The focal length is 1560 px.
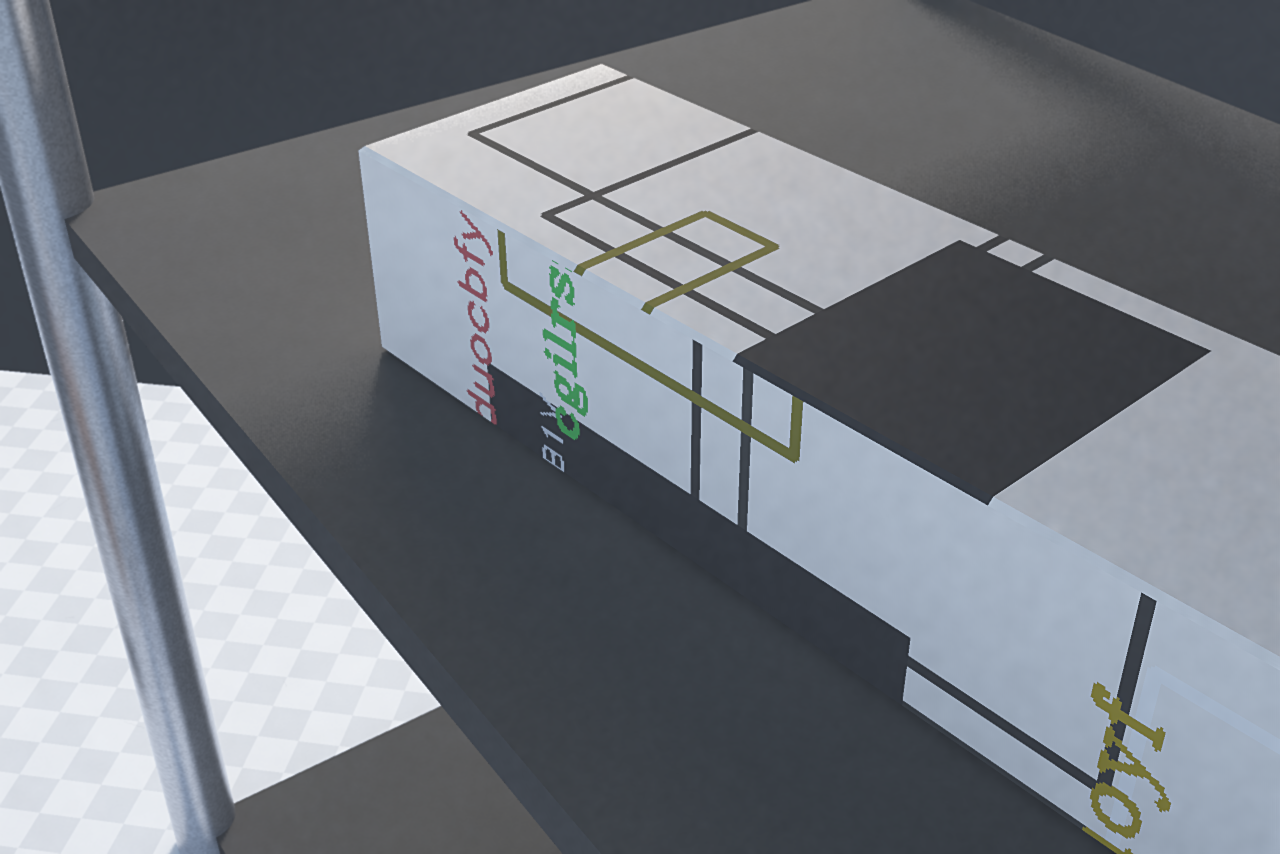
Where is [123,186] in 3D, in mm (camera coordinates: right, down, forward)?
(-104, -49, 314)

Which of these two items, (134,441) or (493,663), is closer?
(493,663)

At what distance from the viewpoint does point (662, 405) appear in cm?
20.6

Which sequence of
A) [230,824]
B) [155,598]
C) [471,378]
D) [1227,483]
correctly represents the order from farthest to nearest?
[230,824] > [155,598] > [471,378] > [1227,483]

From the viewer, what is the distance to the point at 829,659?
20.1 cm

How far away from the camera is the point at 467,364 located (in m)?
0.242

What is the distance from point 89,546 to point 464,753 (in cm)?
16.9

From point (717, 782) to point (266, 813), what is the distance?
10.25 inches

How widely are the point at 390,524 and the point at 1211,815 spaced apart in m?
0.117

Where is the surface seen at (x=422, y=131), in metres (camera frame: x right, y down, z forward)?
(-0.034, -0.047, 0.245)

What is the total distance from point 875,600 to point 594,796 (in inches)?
1.62

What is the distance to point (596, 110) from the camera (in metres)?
0.251

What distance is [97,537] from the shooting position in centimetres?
35.0

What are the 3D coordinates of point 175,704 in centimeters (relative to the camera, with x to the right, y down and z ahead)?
(-11.3, 6.7, 37.7)

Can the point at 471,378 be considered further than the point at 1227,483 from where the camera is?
Yes

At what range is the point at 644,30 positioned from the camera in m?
0.676

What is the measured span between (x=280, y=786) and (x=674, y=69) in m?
0.217

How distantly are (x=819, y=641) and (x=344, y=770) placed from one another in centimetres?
25.6

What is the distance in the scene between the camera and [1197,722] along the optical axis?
157mm

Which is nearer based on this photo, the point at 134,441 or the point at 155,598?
the point at 134,441

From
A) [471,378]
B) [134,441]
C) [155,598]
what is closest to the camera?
[471,378]

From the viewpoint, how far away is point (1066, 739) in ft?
0.567

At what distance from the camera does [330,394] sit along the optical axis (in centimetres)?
25.2
